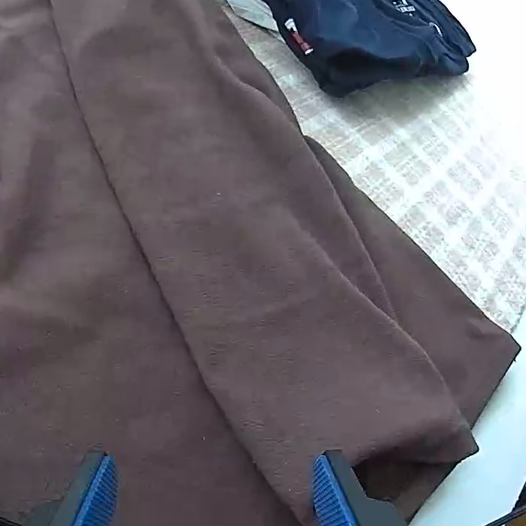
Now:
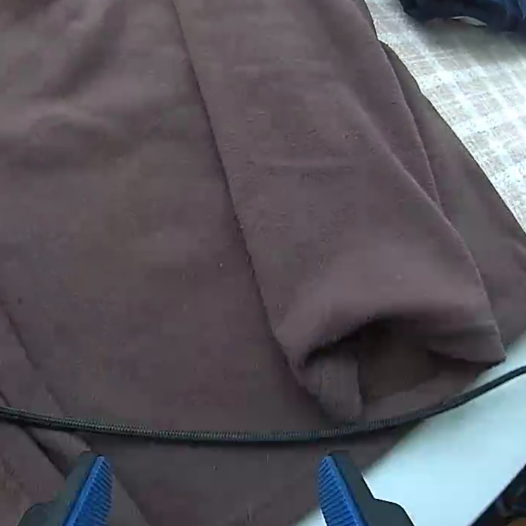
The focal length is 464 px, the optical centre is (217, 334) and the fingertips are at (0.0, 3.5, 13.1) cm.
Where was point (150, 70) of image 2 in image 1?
[86, 232]
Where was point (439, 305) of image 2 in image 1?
[415, 428]
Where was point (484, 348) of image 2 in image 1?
[460, 447]
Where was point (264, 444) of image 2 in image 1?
out of view
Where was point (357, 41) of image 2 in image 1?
[287, 151]
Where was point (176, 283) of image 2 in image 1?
[166, 469]
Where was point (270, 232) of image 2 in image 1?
[245, 397]
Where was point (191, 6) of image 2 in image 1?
[113, 144]
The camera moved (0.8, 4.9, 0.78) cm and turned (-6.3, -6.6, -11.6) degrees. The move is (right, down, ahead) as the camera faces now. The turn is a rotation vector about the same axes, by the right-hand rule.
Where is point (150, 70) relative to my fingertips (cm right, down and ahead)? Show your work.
In image 1: (86, 232)
Lens distortion: too large to triangulate
Depth ≈ 19.3 cm
Right of the camera ≈ -3.2 cm
Down from the camera ≈ -12.6 cm
Offset = (right, down, depth) - fingertips = (-3.2, -12.6, 19.3) - (0.0, 3.5, 13.1) = (-3.2, -16.1, 6.2) cm
If I closed now, would that point be between the fingertips? no
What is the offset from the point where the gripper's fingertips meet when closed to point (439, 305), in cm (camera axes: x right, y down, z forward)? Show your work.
In image 1: (415, 428)
Lens distortion: too large to triangulate
Depth ≈ 17.9 cm
Right of the camera ≈ 9.3 cm
Down from the camera ≈ -1.2 cm
Offset = (right, down, depth) - fingertips = (9.3, -1.2, 17.9) - (0.0, 3.5, 13.1) = (9.3, -4.7, 4.8) cm
If I closed now, would that point be between the fingertips? no
